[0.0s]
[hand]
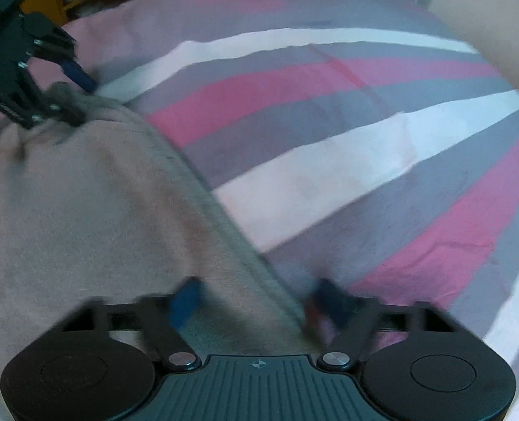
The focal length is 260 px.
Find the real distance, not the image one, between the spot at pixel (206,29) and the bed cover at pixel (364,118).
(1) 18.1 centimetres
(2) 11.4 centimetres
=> 1
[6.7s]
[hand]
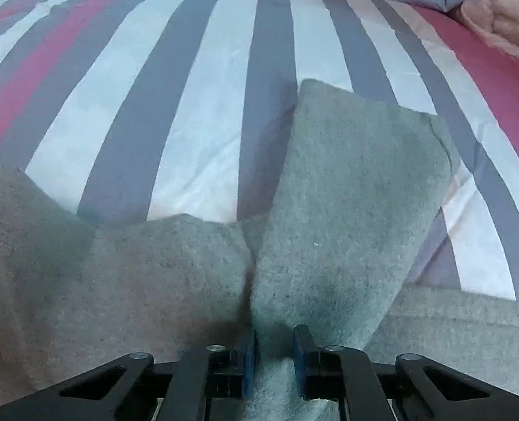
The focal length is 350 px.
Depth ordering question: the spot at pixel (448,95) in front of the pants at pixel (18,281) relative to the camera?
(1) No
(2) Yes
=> 1
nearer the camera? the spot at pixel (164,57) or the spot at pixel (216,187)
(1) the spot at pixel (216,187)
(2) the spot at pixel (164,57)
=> 1
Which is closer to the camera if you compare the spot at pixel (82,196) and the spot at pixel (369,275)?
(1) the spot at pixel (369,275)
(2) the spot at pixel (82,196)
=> 1
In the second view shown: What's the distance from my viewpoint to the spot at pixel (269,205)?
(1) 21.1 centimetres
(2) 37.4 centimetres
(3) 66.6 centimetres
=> 1
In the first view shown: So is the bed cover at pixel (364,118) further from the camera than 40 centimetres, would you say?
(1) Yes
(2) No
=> 2
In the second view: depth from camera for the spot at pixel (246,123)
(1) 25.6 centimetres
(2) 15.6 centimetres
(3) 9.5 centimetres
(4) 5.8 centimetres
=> 1
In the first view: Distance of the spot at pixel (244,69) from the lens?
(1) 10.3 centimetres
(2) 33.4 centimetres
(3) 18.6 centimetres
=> 3
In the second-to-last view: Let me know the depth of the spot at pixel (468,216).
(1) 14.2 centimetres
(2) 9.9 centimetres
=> 1
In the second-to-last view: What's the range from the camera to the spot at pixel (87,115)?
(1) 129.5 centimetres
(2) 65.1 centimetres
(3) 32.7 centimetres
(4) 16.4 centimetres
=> 4
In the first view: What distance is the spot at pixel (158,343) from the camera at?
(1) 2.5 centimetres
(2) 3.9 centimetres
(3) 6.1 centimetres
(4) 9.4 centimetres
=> 3
